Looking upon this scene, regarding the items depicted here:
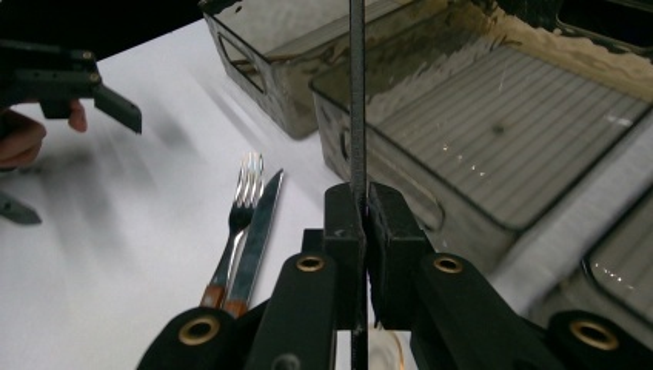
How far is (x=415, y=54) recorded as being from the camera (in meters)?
0.293

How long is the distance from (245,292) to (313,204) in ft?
0.260

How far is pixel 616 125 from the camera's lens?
266mm

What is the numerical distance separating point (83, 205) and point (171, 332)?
0.949 feet

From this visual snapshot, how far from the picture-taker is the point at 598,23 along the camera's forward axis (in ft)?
0.949

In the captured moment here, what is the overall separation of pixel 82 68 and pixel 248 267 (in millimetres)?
204

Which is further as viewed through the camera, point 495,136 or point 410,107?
point 410,107

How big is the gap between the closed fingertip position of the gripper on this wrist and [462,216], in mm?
75

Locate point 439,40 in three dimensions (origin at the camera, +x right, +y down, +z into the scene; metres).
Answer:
(0.103, -0.131, 0.302)

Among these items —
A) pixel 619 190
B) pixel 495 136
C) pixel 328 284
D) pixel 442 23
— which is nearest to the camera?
pixel 328 284

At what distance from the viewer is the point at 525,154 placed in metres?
0.258

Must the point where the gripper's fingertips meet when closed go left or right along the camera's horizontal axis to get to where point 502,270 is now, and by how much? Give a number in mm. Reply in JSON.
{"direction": "right", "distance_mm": 100}

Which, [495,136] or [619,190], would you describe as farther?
[495,136]

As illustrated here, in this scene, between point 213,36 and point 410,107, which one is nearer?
point 410,107

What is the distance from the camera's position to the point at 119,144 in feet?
1.068

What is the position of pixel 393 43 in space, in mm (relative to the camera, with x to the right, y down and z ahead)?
(56, -117, 277)

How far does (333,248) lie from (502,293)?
0.551 ft

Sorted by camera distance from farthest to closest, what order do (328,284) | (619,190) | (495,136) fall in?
(495,136), (619,190), (328,284)

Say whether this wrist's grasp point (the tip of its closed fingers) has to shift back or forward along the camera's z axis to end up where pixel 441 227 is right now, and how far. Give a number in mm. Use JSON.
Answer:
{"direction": "forward", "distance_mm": 69}

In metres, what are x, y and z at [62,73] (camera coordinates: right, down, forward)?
(-0.193, -0.082, 0.243)

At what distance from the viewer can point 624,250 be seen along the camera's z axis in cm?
20.3

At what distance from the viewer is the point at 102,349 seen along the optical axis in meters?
0.205

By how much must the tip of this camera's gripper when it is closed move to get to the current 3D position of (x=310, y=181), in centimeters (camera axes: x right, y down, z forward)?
(-2.1, -1.0, 15.5)

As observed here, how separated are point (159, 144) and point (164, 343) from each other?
30.3cm

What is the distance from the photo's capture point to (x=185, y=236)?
0.249 m

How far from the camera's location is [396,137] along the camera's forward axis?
285mm

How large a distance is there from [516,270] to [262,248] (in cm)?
16.2
